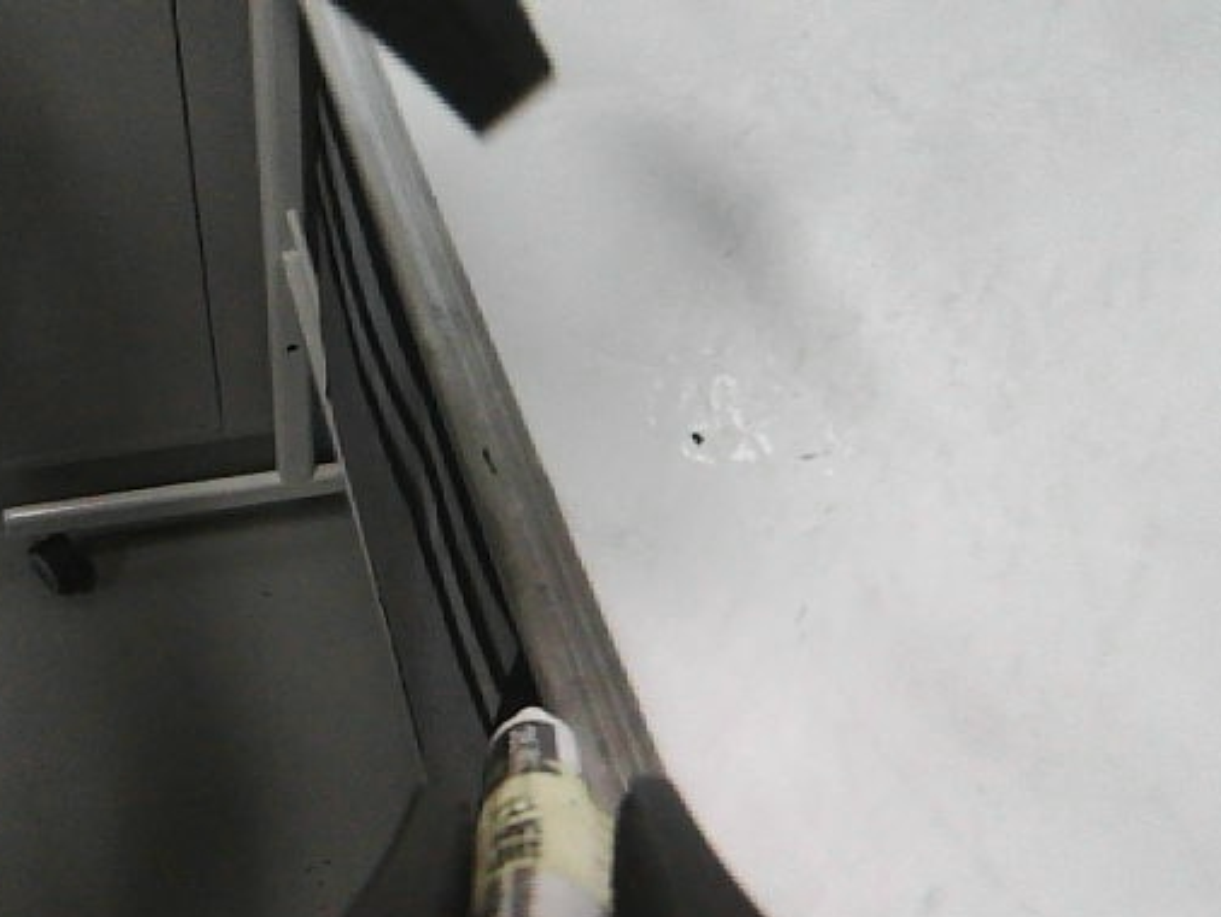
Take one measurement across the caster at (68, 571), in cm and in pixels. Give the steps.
Actual span ≈ 7.6 cm
Endpoints: (38, 541), (87, 590)
Apparent span = √((87 - 38)² + (590 - 541)²) = 69 px
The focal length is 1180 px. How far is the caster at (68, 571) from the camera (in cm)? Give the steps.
Distance from the camera = focal length × actual span / apparent span = 1180 × 7.6 / 69 = 130.0 cm
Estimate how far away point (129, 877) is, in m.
1.177
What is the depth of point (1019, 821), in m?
0.215
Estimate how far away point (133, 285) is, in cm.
113.4
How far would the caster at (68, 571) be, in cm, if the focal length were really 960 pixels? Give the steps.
Distance from the camera = focal length × actual span / apparent span = 960 × 7.6 / 69 = 105.7 cm
